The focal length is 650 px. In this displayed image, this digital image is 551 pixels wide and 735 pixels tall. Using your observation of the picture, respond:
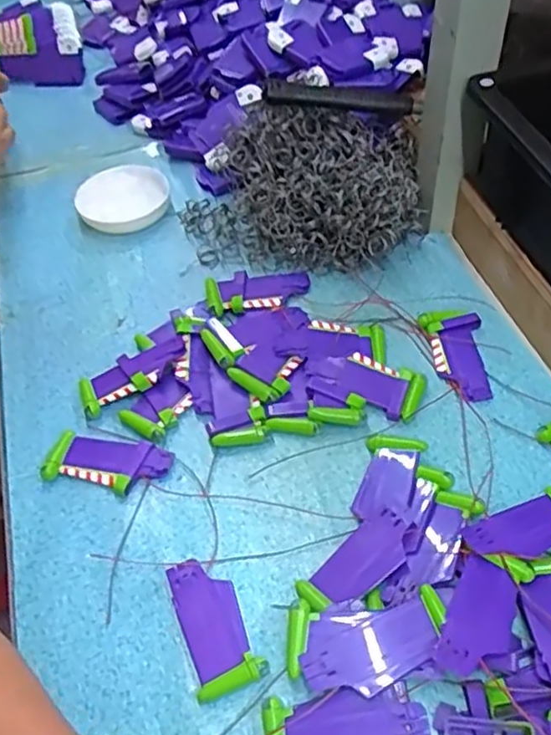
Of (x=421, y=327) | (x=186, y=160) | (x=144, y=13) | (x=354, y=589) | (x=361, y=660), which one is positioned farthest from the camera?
(x=144, y=13)

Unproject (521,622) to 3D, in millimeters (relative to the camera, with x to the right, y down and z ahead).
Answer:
(147, 153, 376)

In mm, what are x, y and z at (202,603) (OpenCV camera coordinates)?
(-47, 151, 415)

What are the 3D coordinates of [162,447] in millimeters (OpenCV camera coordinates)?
(-83, 60, 487)

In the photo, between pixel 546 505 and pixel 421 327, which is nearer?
pixel 546 505

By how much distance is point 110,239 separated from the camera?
2.159ft

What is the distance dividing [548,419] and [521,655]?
18.0 centimetres

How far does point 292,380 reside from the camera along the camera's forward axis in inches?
20.05

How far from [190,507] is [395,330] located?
221 millimetres

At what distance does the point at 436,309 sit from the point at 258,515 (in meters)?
0.229

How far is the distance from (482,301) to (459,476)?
17.4 cm

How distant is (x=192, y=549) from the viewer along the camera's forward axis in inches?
17.28

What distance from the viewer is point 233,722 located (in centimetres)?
36.6

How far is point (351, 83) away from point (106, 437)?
0.411 meters

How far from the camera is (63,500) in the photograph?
0.472m

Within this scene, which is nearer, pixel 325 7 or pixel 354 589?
pixel 354 589

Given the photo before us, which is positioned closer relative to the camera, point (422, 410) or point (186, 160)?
point (422, 410)

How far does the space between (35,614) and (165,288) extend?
0.995ft

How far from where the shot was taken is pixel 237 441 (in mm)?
485

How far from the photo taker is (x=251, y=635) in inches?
15.66

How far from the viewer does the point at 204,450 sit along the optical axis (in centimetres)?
48.7

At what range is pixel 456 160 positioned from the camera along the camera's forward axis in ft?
1.855

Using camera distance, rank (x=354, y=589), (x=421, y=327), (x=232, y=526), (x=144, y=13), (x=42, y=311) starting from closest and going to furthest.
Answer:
(x=354, y=589), (x=232, y=526), (x=421, y=327), (x=42, y=311), (x=144, y=13)
